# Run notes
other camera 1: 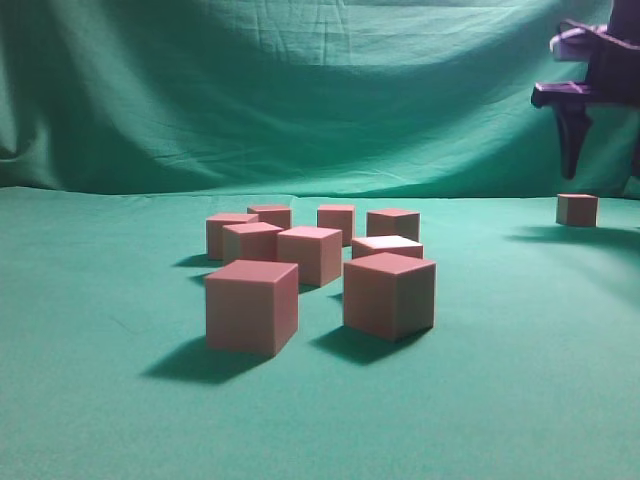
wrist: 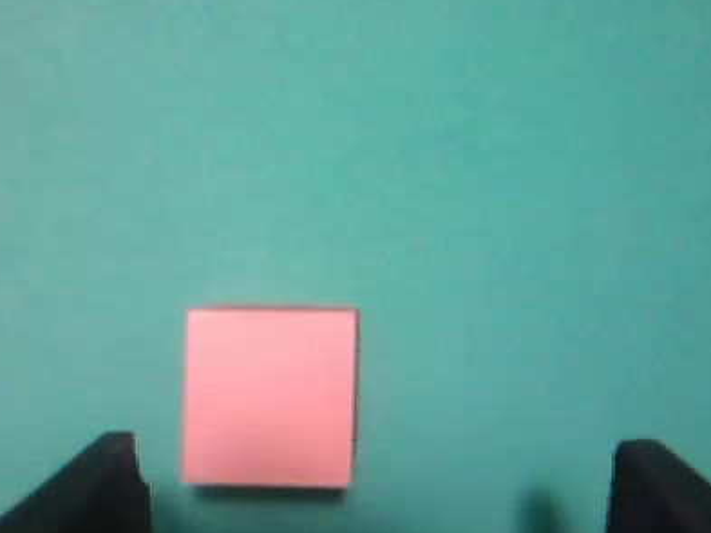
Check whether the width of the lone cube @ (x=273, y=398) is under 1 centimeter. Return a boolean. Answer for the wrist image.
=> False
